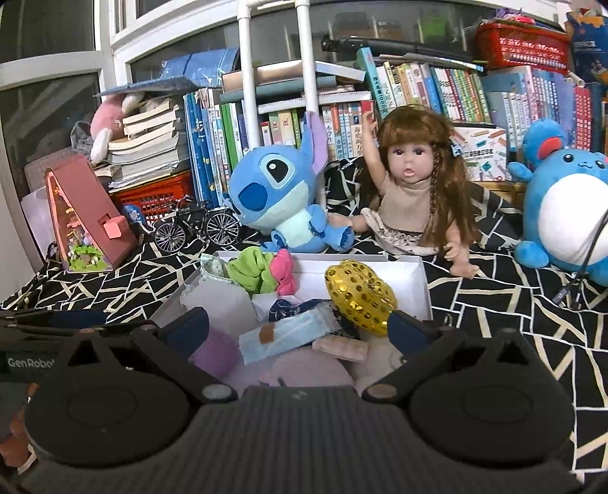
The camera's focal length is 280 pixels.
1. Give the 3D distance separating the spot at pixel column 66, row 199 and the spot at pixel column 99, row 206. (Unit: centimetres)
8.5 centimetres
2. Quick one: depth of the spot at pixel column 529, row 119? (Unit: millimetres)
355 millimetres
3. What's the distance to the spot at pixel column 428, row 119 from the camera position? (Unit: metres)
0.323 metres
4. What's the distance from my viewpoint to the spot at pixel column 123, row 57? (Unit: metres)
0.624 metres
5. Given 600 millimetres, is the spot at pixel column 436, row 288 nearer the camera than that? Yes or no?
yes
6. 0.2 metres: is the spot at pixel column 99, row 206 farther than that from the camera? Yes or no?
yes
